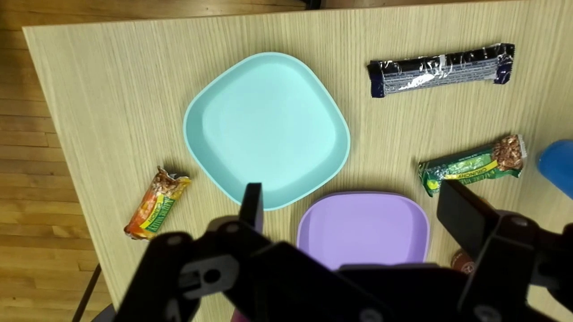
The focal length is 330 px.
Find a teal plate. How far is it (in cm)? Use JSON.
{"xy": [267, 134], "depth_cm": 43.4}
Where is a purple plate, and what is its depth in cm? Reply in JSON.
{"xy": [365, 227], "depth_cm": 48.3}
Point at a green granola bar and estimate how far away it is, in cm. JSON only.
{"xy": [492, 161], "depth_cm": 41.9}
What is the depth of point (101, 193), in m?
0.472
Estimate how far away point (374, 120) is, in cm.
42.4
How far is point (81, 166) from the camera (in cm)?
45.7
